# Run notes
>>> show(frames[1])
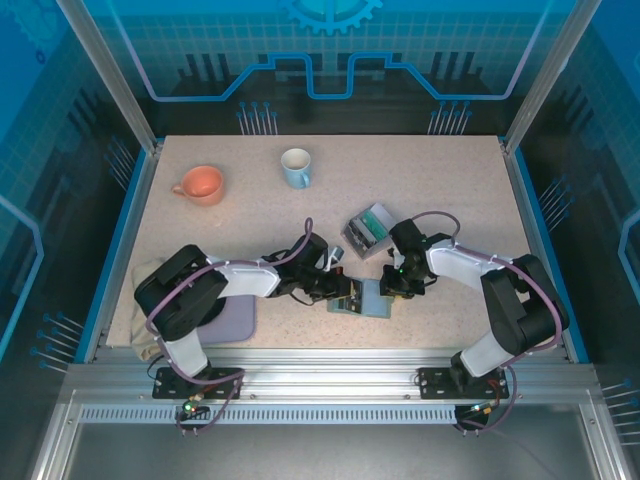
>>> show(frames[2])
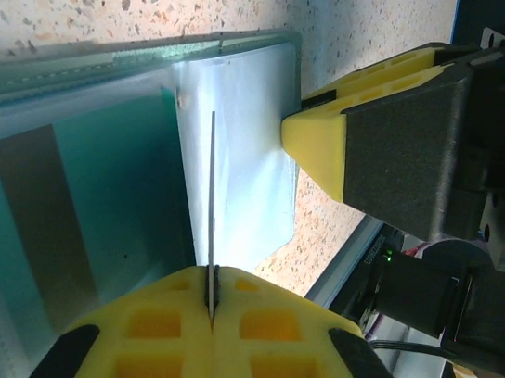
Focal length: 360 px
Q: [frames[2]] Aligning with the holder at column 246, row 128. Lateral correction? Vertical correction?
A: Move 12 millimetres to the right and 21 millimetres up.
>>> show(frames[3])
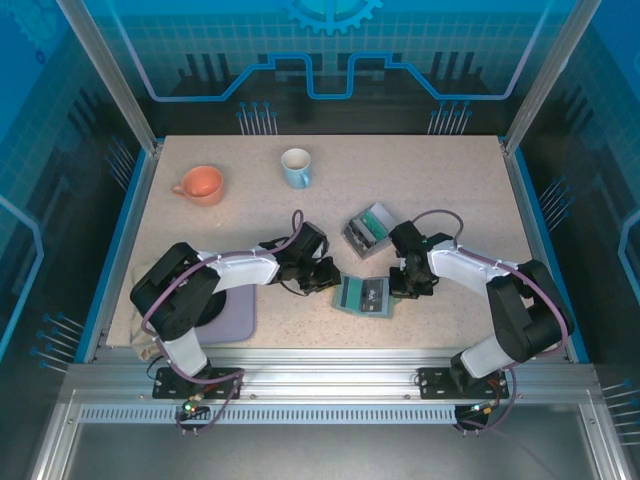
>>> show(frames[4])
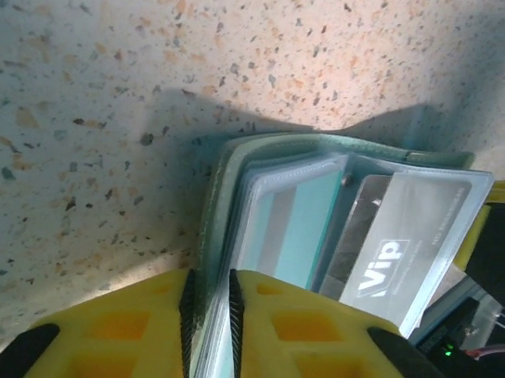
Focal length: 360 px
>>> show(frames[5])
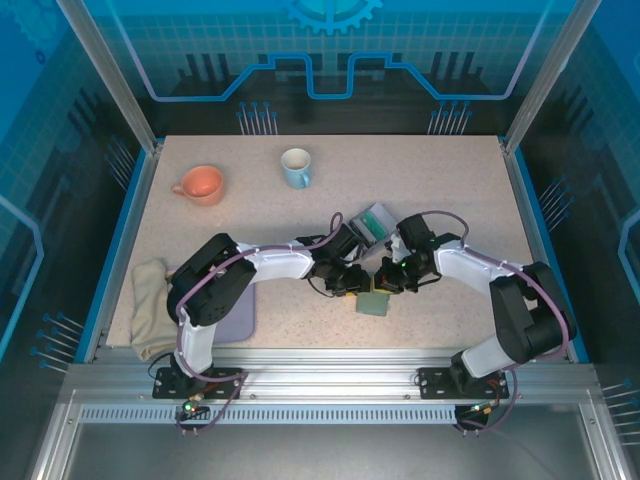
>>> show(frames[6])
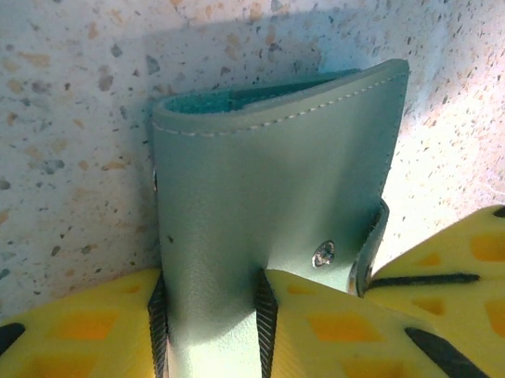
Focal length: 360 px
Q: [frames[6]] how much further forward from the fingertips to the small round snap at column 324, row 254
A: That'd be 16 millimetres.
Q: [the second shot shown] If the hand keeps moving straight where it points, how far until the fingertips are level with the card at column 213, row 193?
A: 32 millimetres in the pointing direction.
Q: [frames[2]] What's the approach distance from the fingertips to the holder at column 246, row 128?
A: 56 millimetres or so.
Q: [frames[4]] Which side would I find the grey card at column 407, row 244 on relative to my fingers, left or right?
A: Should be right.
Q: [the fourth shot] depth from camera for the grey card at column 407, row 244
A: I'd say 135 millimetres.
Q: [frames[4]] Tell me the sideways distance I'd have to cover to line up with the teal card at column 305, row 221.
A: That's 31 millimetres to the right.
